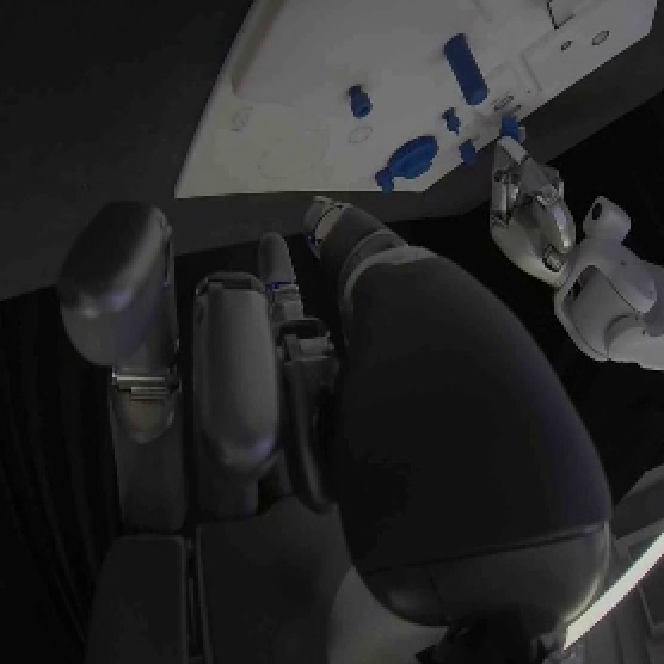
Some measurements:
In the actual world, the spot at pixel 490,77 is how far from the spot at pixel 77,154?
A) 0.157 meters
B) 0.328 meters
C) 0.076 meters
D) 0.683 meters
-> B) 0.328 meters
How much farther off is the spot at pixel 77,168 than the spot at pixel 299,5?
A) 0.029 meters
B) 0.011 meters
C) 0.018 meters
D) 0.047 meters
-> D) 0.047 meters
I'm trying to figure out if the spot at pixel 197,15 or the spot at pixel 347,137 is closer to the camera. Which?
A) the spot at pixel 197,15
B) the spot at pixel 347,137
-> A) the spot at pixel 197,15
What distance is the spot at pixel 254,46 from the camera at?
A) 0.041 meters
B) 0.125 meters
C) 0.217 meters
D) 0.072 meters
-> B) 0.125 meters
I want to know how far the spot at pixel 77,154 is from the camera.
A) 0.072 meters
B) 0.103 meters
C) 0.147 meters
-> C) 0.147 meters
What depth does the camera see the spot at pixel 490,77 at?
A) 0.233 meters
B) 0.403 meters
-> A) 0.233 meters
Distance, the spot at pixel 347,137 to the spot at pixel 254,46?
A) 0.637 meters
B) 0.144 meters
C) 0.303 meters
D) 0.069 meters
-> B) 0.144 meters
What is the direct line distance between the spot at pixel 197,15 and the spot at pixel 77,168?
A) 0.111 meters
B) 0.027 meters
C) 0.054 meters
D) 0.013 meters
-> A) 0.111 meters
